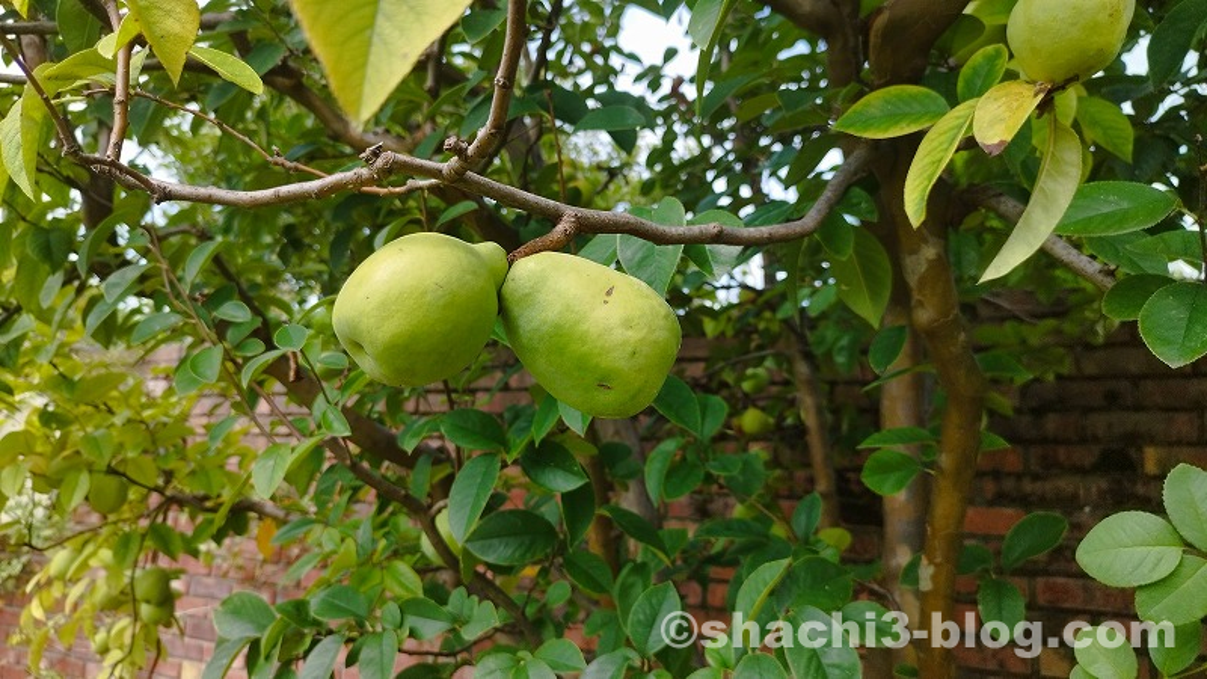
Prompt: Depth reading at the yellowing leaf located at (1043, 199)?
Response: 627 millimetres

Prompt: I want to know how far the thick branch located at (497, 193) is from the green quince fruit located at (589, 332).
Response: 96 millimetres

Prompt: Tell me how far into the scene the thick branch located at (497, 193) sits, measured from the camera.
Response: 591 millimetres

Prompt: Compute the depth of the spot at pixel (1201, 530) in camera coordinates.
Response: 795 millimetres

